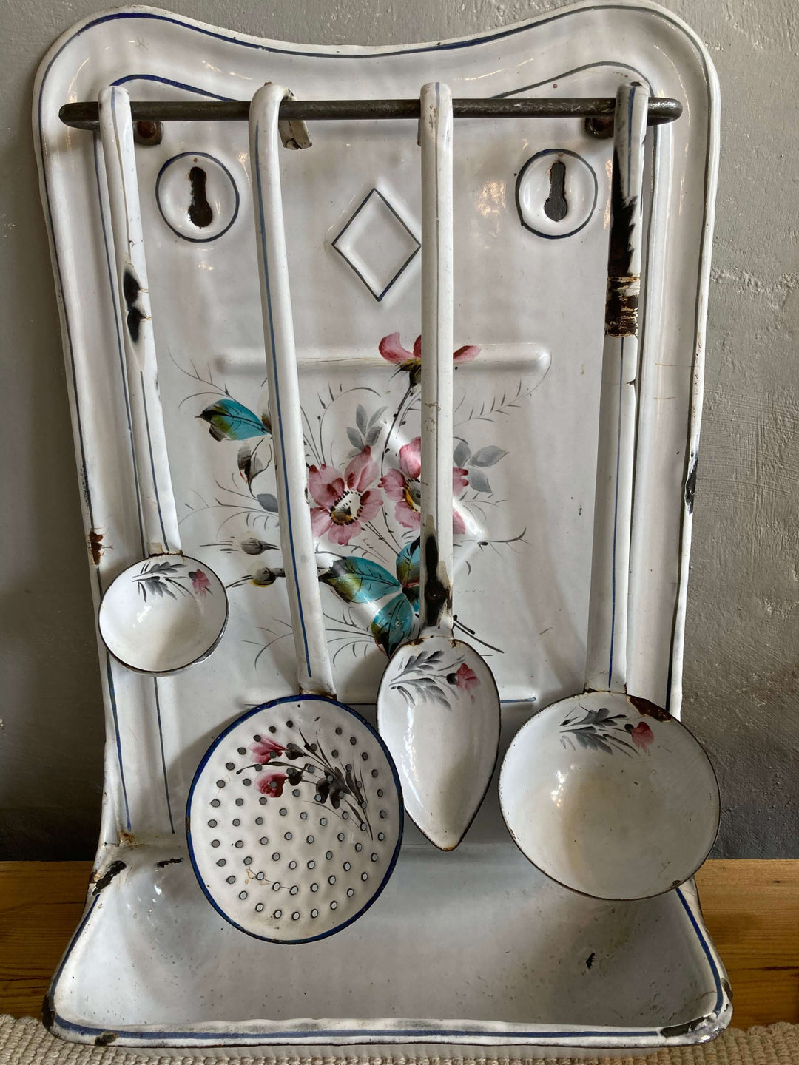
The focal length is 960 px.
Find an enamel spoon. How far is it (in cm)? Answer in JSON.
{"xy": [295, 749], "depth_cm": 53.4}
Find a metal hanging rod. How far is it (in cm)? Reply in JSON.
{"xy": [370, 109], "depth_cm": 43.8}
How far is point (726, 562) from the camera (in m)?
0.560
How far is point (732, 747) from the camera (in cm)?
60.0
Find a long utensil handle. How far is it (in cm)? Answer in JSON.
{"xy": [288, 395], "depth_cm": 46.6}
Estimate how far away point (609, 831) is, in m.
0.507
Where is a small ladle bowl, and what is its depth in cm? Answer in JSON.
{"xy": [610, 796], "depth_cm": 51.4}
